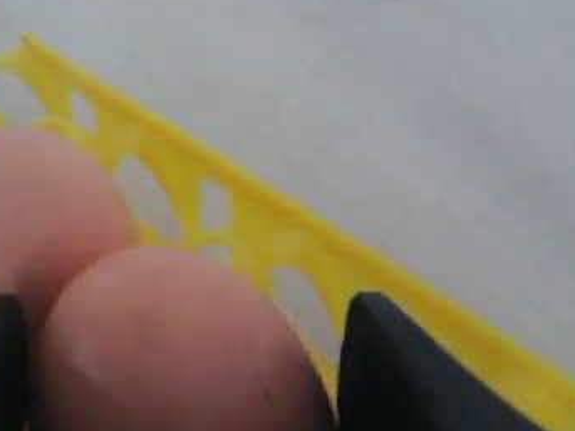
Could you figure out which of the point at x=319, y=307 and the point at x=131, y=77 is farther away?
point at x=131, y=77
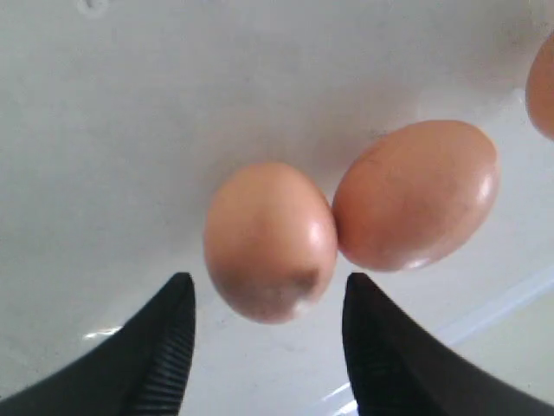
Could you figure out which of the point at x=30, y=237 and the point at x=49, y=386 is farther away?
point at x=30, y=237
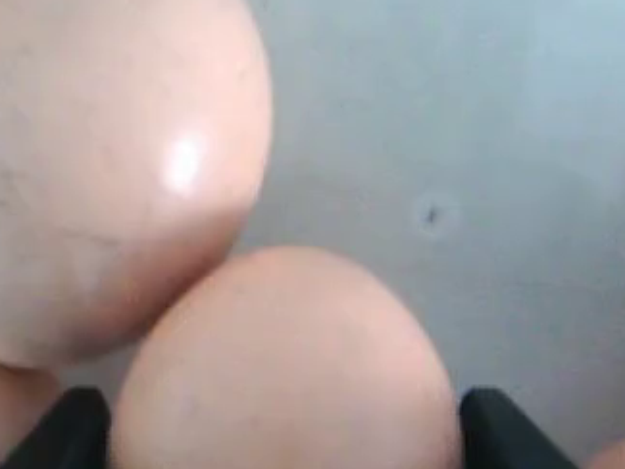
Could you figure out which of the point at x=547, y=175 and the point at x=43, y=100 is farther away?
point at x=547, y=175
